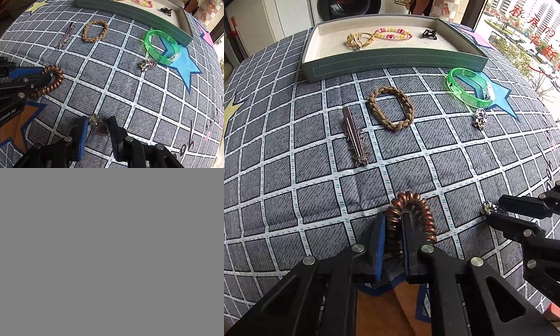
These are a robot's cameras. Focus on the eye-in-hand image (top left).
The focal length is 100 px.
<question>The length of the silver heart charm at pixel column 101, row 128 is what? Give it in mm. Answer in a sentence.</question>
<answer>A ruler laid along the silver heart charm at pixel column 101, row 128 would read about 33 millimetres.</answer>
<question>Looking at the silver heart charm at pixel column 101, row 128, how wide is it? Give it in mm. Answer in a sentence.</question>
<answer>The real width of the silver heart charm at pixel column 101, row 128 is roughly 17 millimetres.</answer>
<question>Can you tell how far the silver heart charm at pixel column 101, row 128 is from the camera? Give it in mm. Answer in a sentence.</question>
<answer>The camera sees the silver heart charm at pixel column 101, row 128 at a depth of 124 millimetres.</answer>
